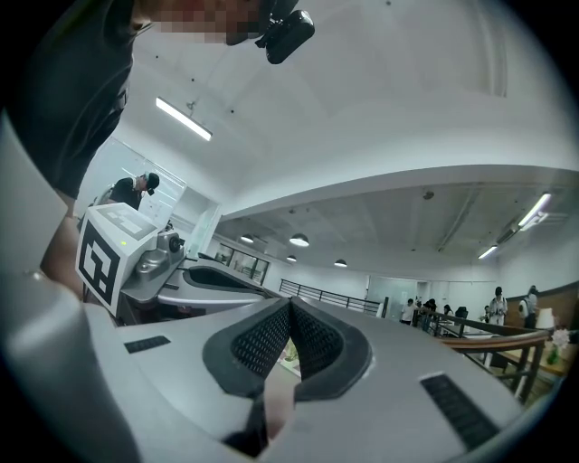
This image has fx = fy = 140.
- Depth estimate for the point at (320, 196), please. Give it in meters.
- 1.57 m
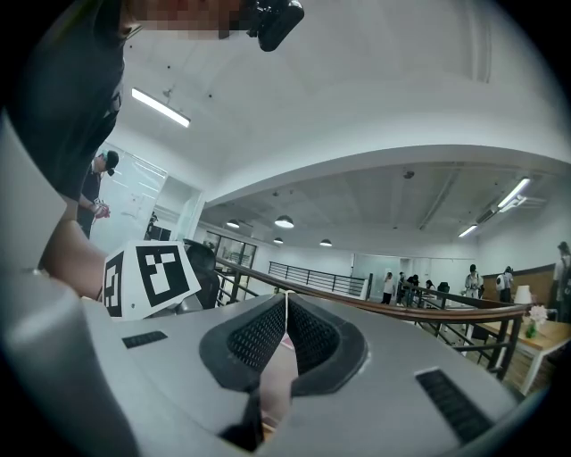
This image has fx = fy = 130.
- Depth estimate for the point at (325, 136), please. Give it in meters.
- 1.36 m
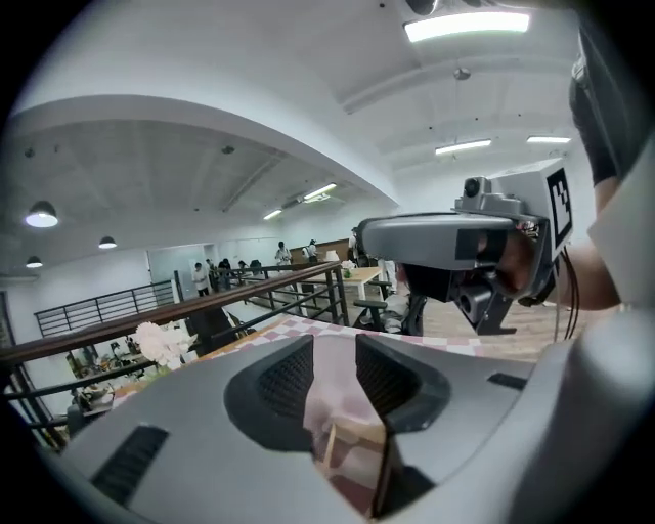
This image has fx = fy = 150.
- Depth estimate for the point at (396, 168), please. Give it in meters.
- 4.02 m
